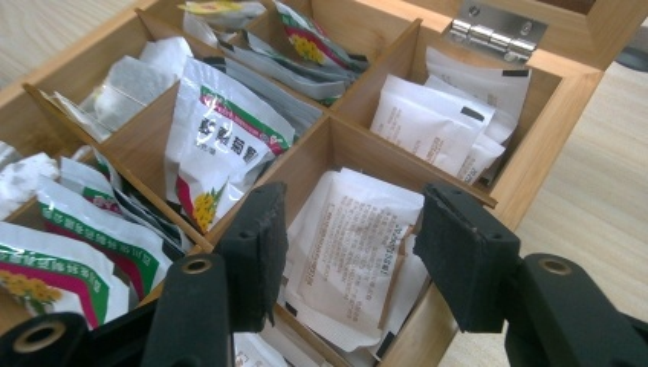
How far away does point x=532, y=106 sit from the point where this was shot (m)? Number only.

0.150

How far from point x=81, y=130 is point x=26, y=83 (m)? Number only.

0.054

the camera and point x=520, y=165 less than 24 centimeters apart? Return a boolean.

true

